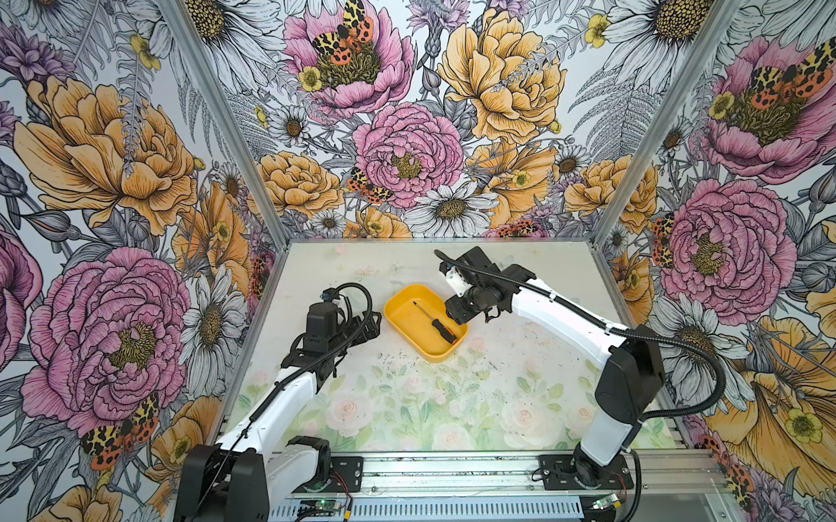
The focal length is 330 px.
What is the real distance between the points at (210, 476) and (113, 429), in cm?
31.3
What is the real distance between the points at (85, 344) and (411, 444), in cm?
65.9
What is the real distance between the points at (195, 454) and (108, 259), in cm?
41.0
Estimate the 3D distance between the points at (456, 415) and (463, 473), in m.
0.127
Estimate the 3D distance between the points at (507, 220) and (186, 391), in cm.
107.4
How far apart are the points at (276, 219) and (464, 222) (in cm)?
67.9
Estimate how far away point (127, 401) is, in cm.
62.5
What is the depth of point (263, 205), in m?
1.114
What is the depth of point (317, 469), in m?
0.651
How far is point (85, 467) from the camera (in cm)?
55.0
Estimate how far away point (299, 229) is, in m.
1.243
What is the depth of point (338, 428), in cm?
82.3
